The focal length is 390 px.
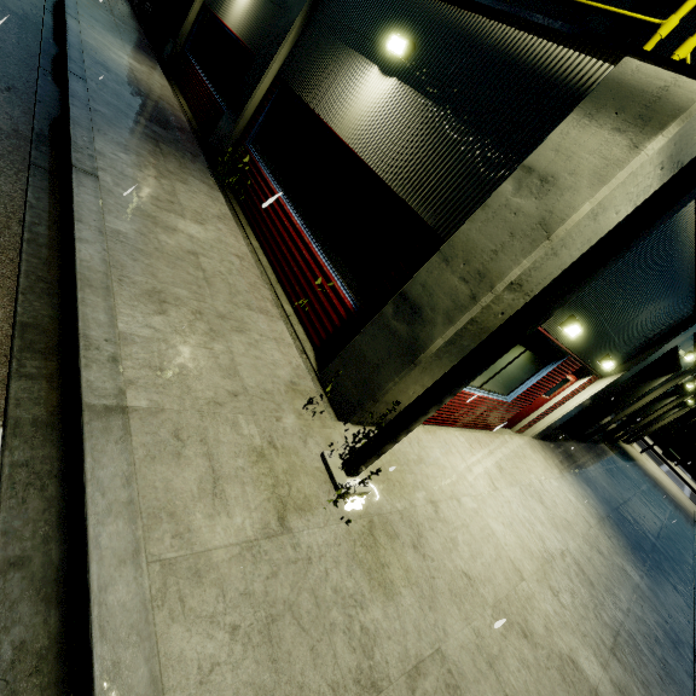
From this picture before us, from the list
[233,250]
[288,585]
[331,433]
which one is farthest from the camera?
[233,250]

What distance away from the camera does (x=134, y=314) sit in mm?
3912

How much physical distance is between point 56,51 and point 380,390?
33.6 ft

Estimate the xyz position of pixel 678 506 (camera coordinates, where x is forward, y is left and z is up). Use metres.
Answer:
(22.46, -18.44, -8.90)

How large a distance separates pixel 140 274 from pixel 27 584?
10.6 feet

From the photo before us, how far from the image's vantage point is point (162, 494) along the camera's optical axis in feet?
9.24

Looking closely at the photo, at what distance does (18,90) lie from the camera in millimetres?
6050

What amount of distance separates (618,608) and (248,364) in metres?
7.68

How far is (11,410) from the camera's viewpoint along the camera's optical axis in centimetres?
269

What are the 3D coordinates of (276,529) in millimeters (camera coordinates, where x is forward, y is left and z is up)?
(3282, 617, -1548)

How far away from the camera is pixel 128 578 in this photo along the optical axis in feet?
7.53

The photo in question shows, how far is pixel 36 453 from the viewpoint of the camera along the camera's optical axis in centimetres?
261

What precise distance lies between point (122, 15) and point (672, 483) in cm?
4314

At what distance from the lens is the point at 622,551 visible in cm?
950

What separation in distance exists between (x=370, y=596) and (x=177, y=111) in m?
12.3

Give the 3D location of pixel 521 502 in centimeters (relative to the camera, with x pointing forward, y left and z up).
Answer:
(741, -324, -289)

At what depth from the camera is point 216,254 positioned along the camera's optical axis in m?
6.10

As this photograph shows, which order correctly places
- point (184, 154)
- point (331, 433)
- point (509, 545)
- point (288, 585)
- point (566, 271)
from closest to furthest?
point (288, 585), point (566, 271), point (331, 433), point (509, 545), point (184, 154)

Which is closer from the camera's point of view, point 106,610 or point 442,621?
point 106,610

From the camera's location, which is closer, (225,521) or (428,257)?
(225,521)

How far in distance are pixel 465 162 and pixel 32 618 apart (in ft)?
19.5

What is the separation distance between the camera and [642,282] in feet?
21.6
